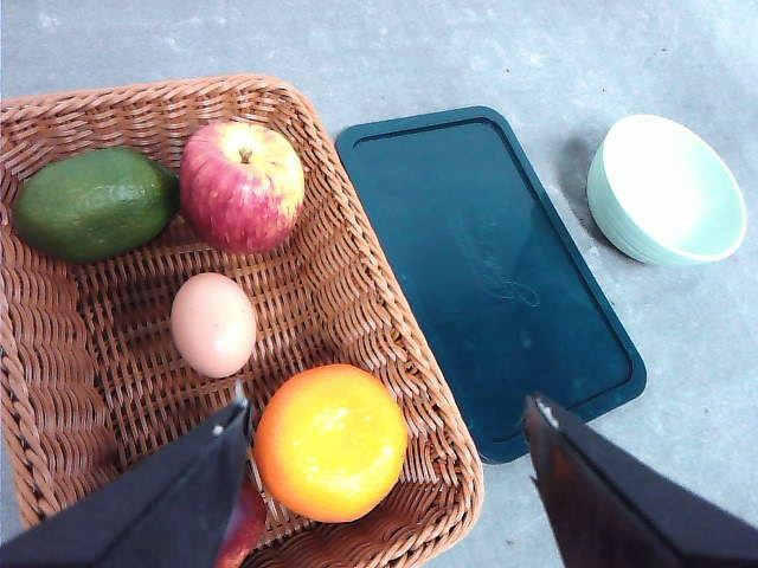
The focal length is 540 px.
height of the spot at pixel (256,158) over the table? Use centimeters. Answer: The spot at pixel (256,158) is 7.9 cm above the table.
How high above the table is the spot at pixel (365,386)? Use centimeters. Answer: Measured up from the table, the spot at pixel (365,386) is at 6.8 cm.
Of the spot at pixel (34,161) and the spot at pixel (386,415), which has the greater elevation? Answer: Of the spot at pixel (34,161) and the spot at pixel (386,415), the spot at pixel (386,415) is higher.
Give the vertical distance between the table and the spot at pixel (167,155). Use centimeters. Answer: Relative to the table, the height of the spot at pixel (167,155) is 2.2 cm.
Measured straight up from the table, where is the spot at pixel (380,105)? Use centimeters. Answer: The spot at pixel (380,105) is 0.0 cm above the table.
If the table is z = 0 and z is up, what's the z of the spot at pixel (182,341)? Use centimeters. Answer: Measured up from the table, the spot at pixel (182,341) is at 4.2 cm.
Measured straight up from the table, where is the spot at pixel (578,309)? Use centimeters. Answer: Relative to the table, the height of the spot at pixel (578,309) is 0.0 cm.
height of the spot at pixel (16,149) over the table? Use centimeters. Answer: The spot at pixel (16,149) is 4.7 cm above the table.
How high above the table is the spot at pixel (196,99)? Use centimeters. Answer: Measured up from the table, the spot at pixel (196,99) is at 5.7 cm.
